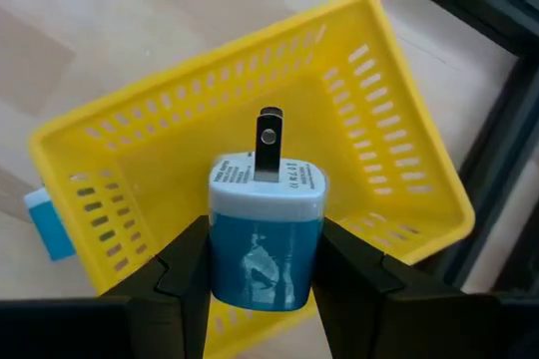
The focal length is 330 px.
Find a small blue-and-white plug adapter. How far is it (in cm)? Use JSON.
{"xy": [269, 188], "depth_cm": 8.3}
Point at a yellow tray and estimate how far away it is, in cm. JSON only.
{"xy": [124, 154], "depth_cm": 17.7}
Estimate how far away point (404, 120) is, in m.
0.15
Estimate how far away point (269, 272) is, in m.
0.08
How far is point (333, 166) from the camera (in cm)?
18.9
